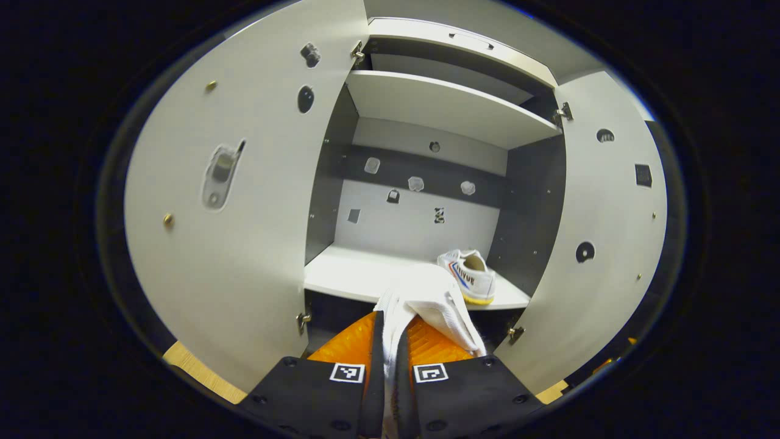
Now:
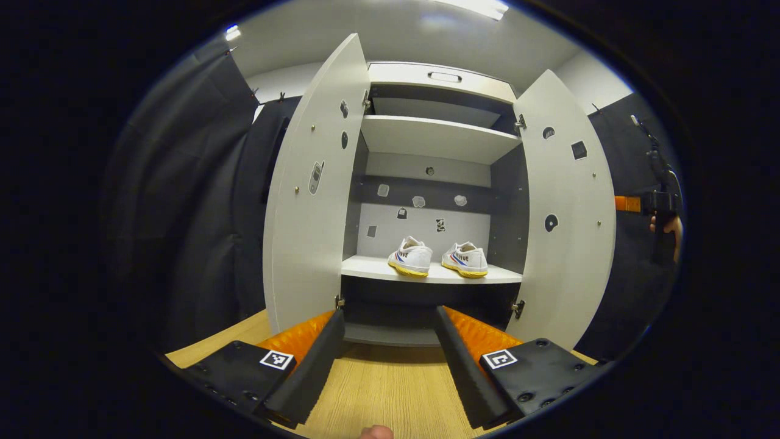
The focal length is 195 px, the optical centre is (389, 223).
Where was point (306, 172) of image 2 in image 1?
[192, 174]
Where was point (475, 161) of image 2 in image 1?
[492, 143]
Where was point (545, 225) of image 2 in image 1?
[576, 253]
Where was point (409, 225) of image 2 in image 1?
[400, 212]
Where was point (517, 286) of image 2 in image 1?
[520, 311]
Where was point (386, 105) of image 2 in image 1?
[388, 61]
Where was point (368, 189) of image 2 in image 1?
[353, 163]
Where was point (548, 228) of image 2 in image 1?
[580, 258]
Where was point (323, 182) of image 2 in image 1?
[251, 177]
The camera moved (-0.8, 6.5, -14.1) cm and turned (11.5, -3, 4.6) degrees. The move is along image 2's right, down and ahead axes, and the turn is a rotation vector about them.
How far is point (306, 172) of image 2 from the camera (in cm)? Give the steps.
Same point in image 1: (192, 174)
Lens distortion: too large to triangulate
Depth by eye ≈ 21.6 cm
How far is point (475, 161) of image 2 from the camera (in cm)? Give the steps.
Same point in image 1: (492, 143)
Lens distortion: too large to triangulate
Depth by eye ≈ 65.7 cm
